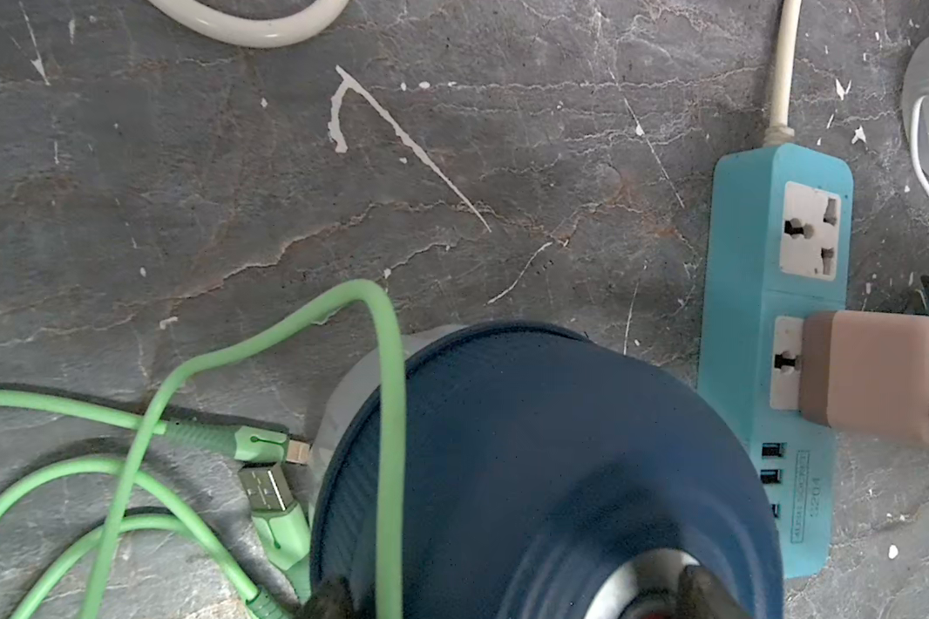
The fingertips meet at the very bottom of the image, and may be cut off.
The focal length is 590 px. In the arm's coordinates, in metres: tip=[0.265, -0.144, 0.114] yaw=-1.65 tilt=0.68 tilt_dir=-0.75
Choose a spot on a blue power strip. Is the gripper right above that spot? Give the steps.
Blue power strip: at (780, 287)
Going straight down, the gripper lands at: (515, 610)
Gap right in the picture ≈ 0.147 m
Gap up in the picture ≈ 0.053 m
Picture right, in the arm's axes = (cos(yaw), sin(yaw)) = (cos(-1.65), sin(-1.65)) = (-0.079, -0.997)
Picture up, in the arm's axes = (-sin(yaw), cos(yaw)) = (0.997, -0.079)
Move = gap right * picture right + gap up * picture up = 0.147 * (-0.079, -0.997) + 0.053 * (0.997, -0.079) = (0.041, -0.151) m
Target = tip + move = (0.265, -0.144) + (0.041, -0.151) = (0.306, -0.295) m
Distance to move = sqrt(0.041^2 + (-0.151)^2) = 0.156 m
Lined up (within 0.02 m)? 0.156 >= 0.02, so no
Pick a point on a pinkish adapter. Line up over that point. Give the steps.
Pinkish adapter: at (875, 369)
Going straight down, the gripper lands at: (515, 610)
Gap right in the picture ≈ 0.157 m
Gap up in the picture ≈ 0.026 m
Picture right, in the arm's axes = (cos(yaw), sin(yaw)) = (cos(-1.65), sin(-1.65)) = (-0.079, -0.997)
Picture up, in the arm's axes = (-sin(yaw), cos(yaw)) = (0.997, -0.079)
Move = gap right * picture right + gap up * picture up = 0.157 * (-0.079, -0.997) + 0.026 * (0.997, -0.079) = (0.014, -0.159) m
Target = tip + move = (0.265, -0.144) + (0.014, -0.159) = (0.279, -0.303) m
Distance to move = sqrt(0.014^2 + (-0.159)^2) = 0.160 m
Lined up to begin with (within 0.02 m)? 0.160 >= 0.02, so no
